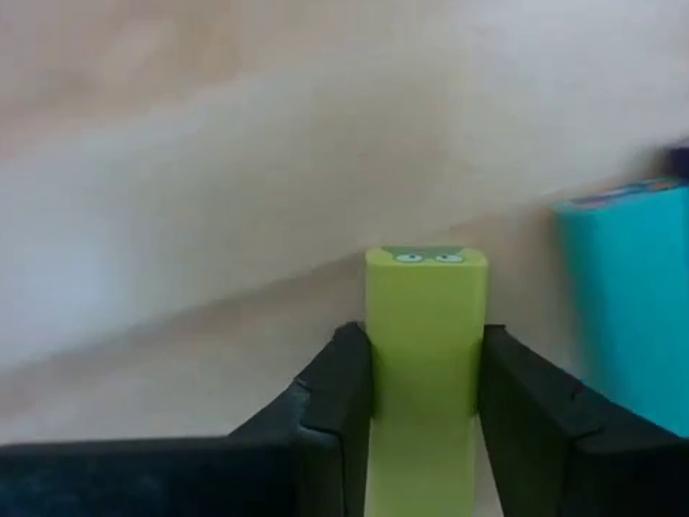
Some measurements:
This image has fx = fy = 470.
distance camera the yellow-green block at [422, 358]
9.2cm
Relative to the camera, is the point at [339, 414] farther off than the point at [573, 338]?
no
Does the point at [602, 414] fall at a range of less than 8cm from the camera?
yes
Next, the distance between the point at [23, 122] and the yellow-green block at [422, 358].
9.4cm
